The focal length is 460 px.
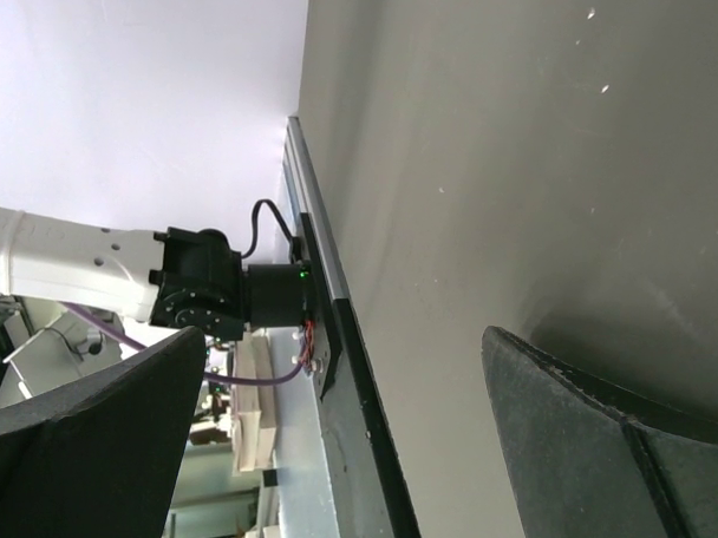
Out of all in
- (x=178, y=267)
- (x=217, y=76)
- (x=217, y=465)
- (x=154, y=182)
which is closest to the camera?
(x=178, y=267)

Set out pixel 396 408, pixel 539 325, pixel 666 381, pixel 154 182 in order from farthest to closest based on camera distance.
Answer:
pixel 154 182 → pixel 396 408 → pixel 539 325 → pixel 666 381

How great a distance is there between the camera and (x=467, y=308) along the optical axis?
186 mm

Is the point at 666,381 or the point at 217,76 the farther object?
the point at 217,76

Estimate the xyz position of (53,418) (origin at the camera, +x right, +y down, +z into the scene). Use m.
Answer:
(-0.051, 0.025, 0.075)

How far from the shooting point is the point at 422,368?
8.95 inches

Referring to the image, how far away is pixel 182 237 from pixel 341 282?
150mm

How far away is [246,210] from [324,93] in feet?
1.171

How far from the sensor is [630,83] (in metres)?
0.110

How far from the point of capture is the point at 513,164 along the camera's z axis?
0.154 meters

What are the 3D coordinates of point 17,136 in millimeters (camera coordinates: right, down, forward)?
(-446, -174, 595)

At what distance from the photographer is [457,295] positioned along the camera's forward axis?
0.634ft

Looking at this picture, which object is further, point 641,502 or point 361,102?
point 361,102

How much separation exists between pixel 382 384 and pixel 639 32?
0.224 meters

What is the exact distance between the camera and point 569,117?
0.129m

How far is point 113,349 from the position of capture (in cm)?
93.0

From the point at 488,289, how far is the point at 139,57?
22.74 inches

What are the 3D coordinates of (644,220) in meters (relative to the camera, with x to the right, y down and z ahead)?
(0.066, -0.011, 0.107)

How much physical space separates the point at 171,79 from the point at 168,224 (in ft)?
0.763

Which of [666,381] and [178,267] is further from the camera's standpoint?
[178,267]

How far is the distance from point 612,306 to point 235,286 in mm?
351

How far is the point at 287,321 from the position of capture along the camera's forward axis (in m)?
0.440

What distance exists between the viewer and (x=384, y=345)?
28.1 cm
